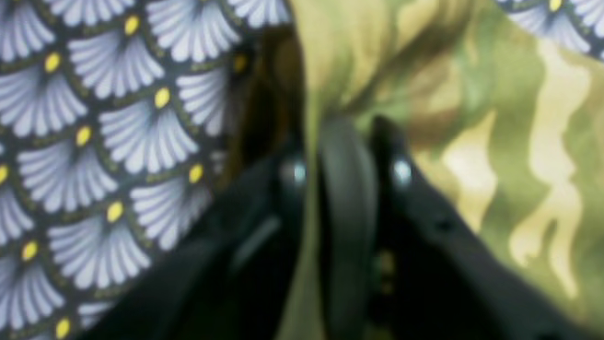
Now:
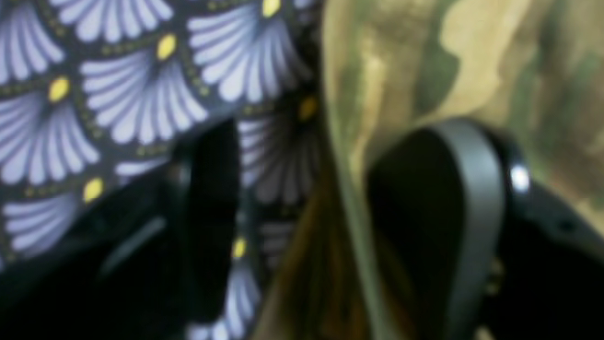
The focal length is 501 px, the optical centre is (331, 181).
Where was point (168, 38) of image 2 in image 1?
[84, 130]
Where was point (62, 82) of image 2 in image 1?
[2, 169]
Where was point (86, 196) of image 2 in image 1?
[24, 256]
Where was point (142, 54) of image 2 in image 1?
[65, 142]
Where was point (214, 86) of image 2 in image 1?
[122, 163]
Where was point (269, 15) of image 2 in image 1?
[161, 106]
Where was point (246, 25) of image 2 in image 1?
[144, 115]
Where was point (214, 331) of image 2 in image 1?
out of view
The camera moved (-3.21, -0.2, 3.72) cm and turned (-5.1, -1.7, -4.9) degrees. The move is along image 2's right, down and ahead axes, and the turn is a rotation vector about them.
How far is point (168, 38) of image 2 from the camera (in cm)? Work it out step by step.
Match in image 1: (84, 130)
Lens distortion: small
Without the rotation = (84, 130) rotated by (5.1, 1.7, 4.9) degrees = (106, 65)
Shift in x = 106 - 168 = -62 px
Pixels from centre = 106 - 331 = -225 px
Depth = (focal length * move right - pixels from centre * move ahead) / shift = (501 * (-3.21) - (-225) * 3.72) / (-62) = (-1608.21 - (-837)) / (-62) = -771.21 / (-62) = 12.4 cm
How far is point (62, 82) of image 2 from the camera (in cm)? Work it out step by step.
Match in image 1: (2, 169)
Lens distortion: small
Without the rotation = (2, 169) rotated by (5.1, 1.7, 4.9) degrees = (24, 98)
Shift in x = 24 - 62 = -38 px
Pixels from centre = 24 - 331 = -307 px
Depth = (focal length * move right - pixels from centre * move ahead) / shift = (501 * (-3.21) - (-307) * 3.72) / (-38) = (-1608.21 - (-1142.04)) / (-38) = -466.17 / (-38) = 12.3 cm
